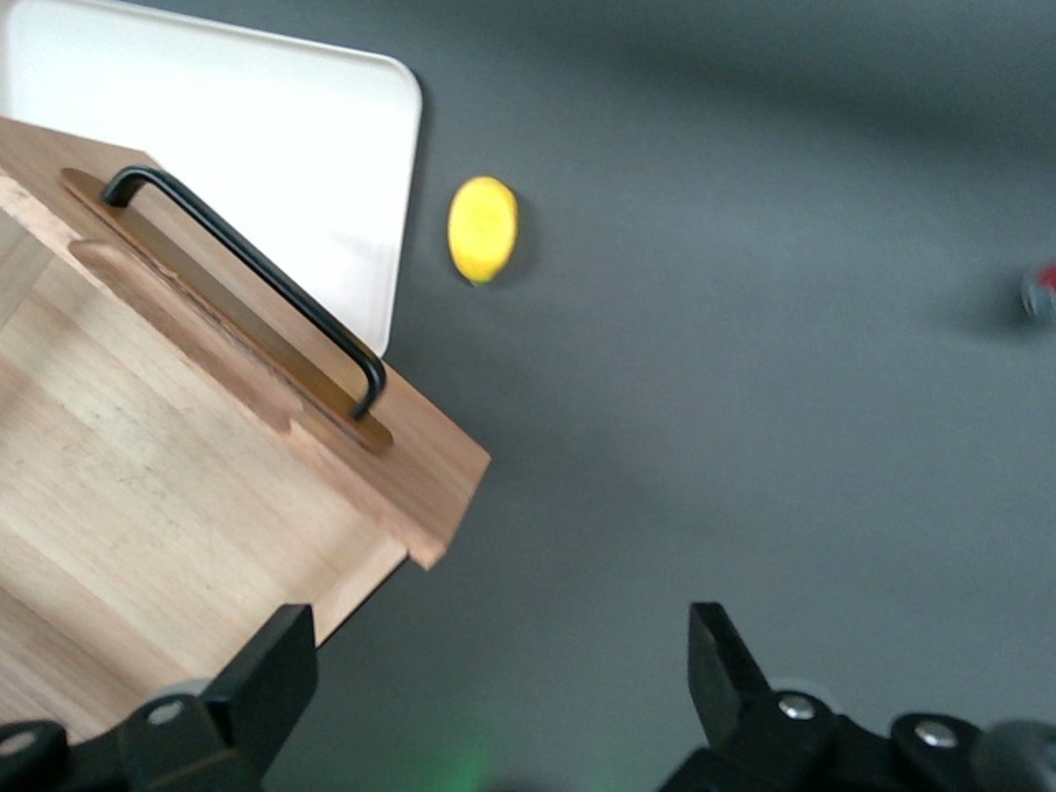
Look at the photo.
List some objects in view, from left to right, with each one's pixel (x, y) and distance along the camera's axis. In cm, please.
wooden drawer box: [183, 461], 40.8 cm
white tray: [306, 149], 54.9 cm
yellow lemon: [482, 228], 51.5 cm

